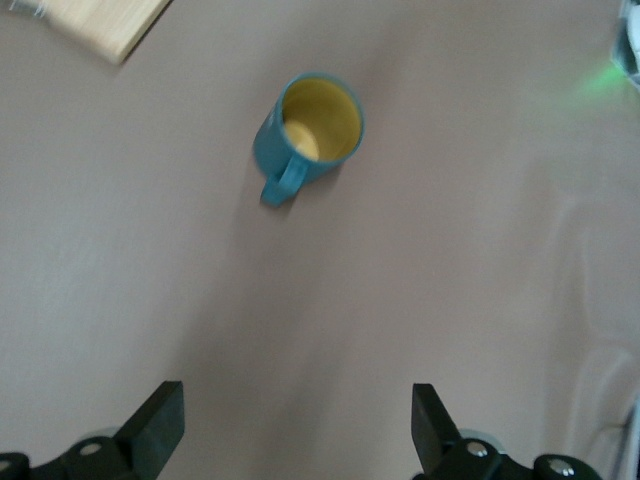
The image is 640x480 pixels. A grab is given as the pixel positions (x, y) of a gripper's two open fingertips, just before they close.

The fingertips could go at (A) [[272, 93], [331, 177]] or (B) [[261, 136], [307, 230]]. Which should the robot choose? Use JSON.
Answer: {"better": "A", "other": "finger_hits_object"}

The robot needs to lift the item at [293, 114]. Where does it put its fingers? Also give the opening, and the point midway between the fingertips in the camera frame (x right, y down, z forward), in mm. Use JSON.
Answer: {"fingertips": [[268, 97], [338, 172]], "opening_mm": 90, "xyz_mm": [-17, -97, 350]}

